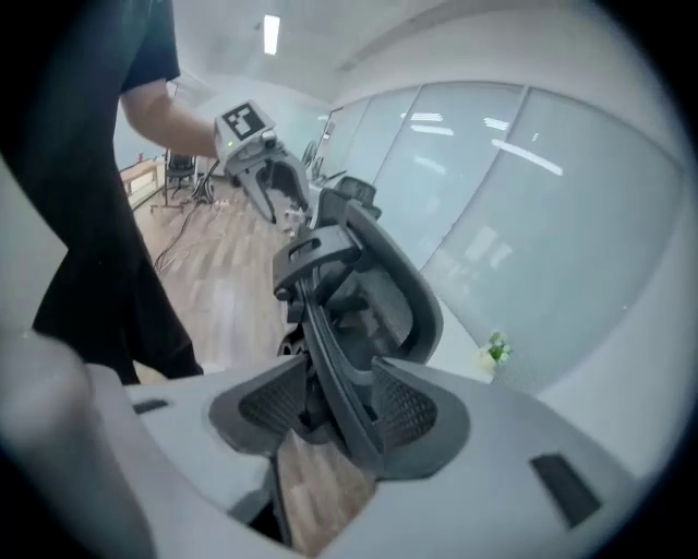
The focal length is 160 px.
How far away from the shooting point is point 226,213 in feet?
6.513

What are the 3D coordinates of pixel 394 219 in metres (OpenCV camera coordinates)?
(0.473, -0.572, 1.567)

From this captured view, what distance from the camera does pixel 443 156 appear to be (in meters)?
1.038

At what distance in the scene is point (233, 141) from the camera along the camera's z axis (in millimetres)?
175

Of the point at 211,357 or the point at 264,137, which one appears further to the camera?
the point at 211,357

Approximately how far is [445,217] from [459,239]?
0.675 feet

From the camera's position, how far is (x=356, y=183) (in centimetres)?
121.7

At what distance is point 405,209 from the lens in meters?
1.438

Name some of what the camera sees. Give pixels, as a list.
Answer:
- chair (361,283)

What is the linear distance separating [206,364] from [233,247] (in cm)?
127.2

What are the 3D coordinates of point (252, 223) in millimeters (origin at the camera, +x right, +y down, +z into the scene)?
(-1333, -757, 2074)

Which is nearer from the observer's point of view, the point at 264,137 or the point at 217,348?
the point at 264,137

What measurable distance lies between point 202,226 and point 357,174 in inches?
84.14

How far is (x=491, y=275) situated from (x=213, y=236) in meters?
2.651

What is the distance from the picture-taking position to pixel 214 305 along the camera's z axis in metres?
1.093

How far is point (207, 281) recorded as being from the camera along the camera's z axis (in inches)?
47.22

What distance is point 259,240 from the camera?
1.875 meters

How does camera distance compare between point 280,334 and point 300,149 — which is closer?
point 280,334
